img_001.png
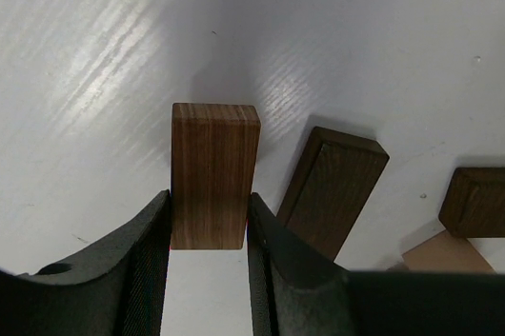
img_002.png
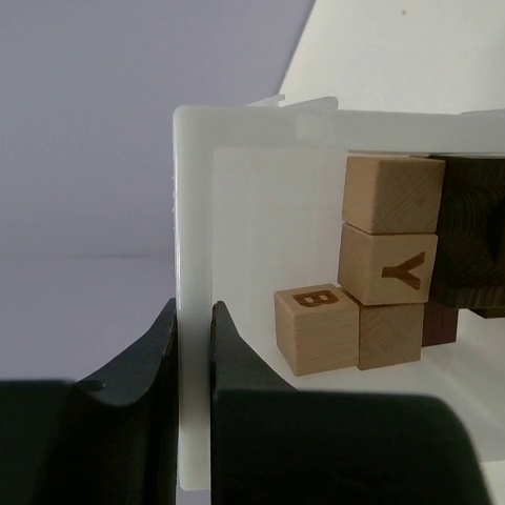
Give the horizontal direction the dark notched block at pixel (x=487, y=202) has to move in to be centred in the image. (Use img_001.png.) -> left
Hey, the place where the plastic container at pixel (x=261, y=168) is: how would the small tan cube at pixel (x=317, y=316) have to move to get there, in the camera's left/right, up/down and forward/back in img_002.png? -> left by 2.4 centimetres, up by 6.8 centimetres, forward by 1.1 centimetres
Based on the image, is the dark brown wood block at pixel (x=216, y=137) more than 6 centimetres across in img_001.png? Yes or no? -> no
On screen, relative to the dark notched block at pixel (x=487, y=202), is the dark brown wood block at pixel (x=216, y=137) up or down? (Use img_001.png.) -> up
